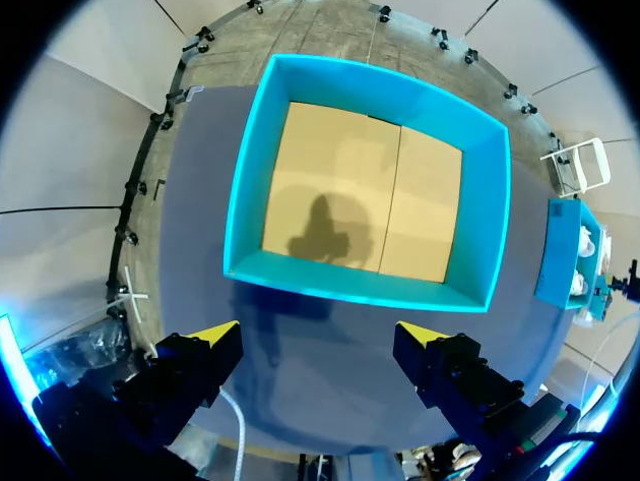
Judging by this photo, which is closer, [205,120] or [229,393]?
[205,120]

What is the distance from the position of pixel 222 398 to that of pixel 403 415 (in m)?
0.499

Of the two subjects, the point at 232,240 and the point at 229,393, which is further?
the point at 229,393

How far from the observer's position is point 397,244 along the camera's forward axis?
365 mm

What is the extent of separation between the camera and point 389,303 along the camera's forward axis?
0.238 meters

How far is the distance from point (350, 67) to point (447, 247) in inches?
13.90

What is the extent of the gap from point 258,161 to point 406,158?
25.8 cm

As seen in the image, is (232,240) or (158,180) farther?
(158,180)

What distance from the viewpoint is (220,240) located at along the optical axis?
0.369 meters

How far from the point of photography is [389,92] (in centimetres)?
24.9

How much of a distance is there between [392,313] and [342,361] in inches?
5.68

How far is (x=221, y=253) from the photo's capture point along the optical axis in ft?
1.219

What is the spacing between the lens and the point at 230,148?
0.352m

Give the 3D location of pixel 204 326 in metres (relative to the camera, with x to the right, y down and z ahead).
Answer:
(-0.248, 0.185, 0.388)

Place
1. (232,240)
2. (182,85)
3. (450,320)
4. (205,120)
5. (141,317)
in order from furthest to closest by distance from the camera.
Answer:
1. (141,317)
2. (182,85)
3. (450,320)
4. (205,120)
5. (232,240)

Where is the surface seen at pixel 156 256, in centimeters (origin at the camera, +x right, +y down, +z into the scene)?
(-110.8, 10.6, 115.2)

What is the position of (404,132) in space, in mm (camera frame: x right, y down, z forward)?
(159, -202, 344)

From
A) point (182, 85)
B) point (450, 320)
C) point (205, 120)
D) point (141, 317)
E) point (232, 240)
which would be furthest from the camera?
point (141, 317)

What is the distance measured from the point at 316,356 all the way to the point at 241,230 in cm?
29.9

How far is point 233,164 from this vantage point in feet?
1.167

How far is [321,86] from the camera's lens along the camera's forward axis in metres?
0.272

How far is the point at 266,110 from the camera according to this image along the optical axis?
24.2 cm

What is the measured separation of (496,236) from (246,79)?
1.487m
